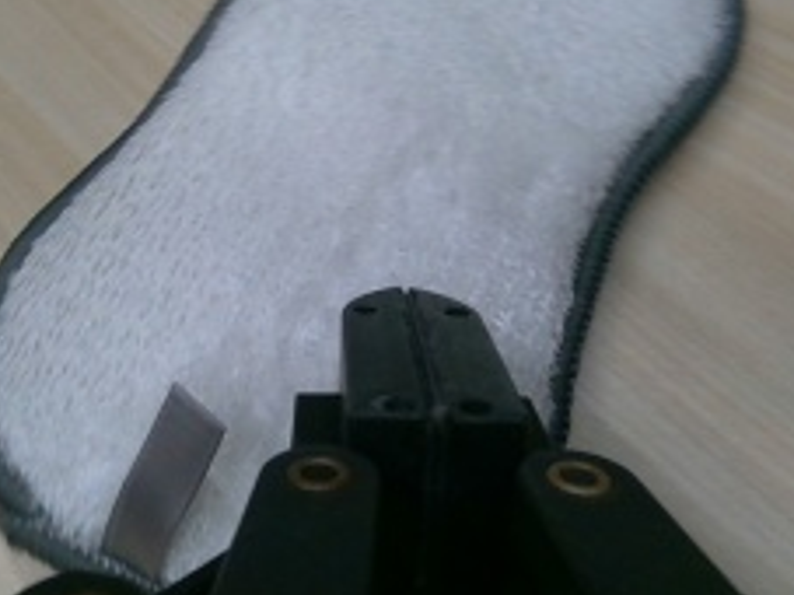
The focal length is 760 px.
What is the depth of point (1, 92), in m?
0.17
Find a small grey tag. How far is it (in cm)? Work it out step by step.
Pixel: (166, 467)
Edges: (128, 560), (198, 404)
Span in pixels = sqrt((198 - 128)**2 + (560 - 404)**2) = 171 px
Physical span ~ 2.6 cm
Depth = focal length * physical span / span in pixels = 760 * 2.6 / 171 = 11.6 cm
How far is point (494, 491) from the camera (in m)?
0.07
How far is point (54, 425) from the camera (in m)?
0.14
